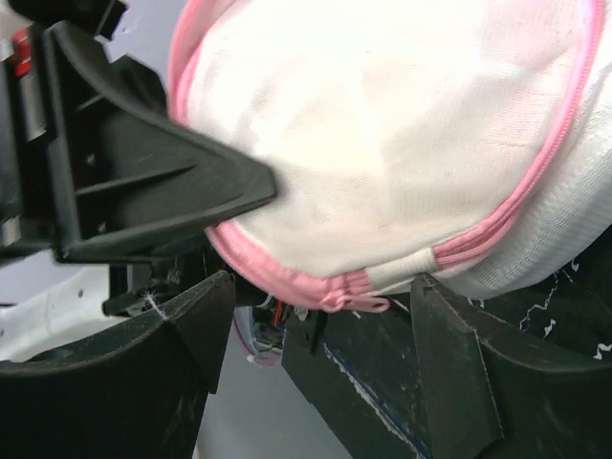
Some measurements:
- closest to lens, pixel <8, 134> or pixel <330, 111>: Pixel <330, 111>
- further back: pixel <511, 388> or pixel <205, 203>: Pixel <205, 203>
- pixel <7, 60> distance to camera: 18 centimeters
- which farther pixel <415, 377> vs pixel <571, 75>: Pixel <415, 377>
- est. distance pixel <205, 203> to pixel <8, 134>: 9 centimeters
